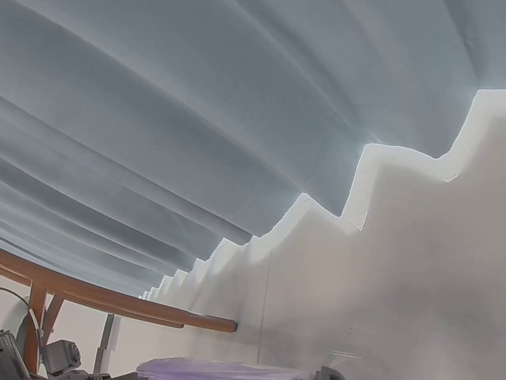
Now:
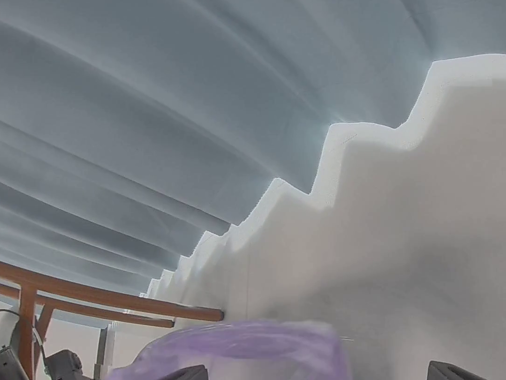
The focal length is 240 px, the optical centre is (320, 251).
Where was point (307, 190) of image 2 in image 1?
[337, 211]
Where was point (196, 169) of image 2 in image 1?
[222, 177]
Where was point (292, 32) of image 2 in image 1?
[339, 46]
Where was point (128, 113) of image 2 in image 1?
[155, 113]
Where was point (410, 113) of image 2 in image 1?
[453, 143]
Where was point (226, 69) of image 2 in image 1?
[264, 78]
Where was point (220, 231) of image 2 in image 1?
[240, 241]
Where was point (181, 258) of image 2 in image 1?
[197, 261]
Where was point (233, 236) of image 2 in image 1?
[254, 246]
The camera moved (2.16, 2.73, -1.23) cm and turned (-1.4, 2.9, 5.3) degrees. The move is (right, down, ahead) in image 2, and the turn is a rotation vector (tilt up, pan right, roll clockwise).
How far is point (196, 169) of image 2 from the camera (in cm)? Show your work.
Match in image 1: (222, 177)
Lens distortion: too large to triangulate
Depth by eye ≈ 39.3 cm
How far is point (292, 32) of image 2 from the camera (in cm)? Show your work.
Match in image 1: (339, 46)
Lens distortion: too large to triangulate
Depth by eye ≈ 22.0 cm
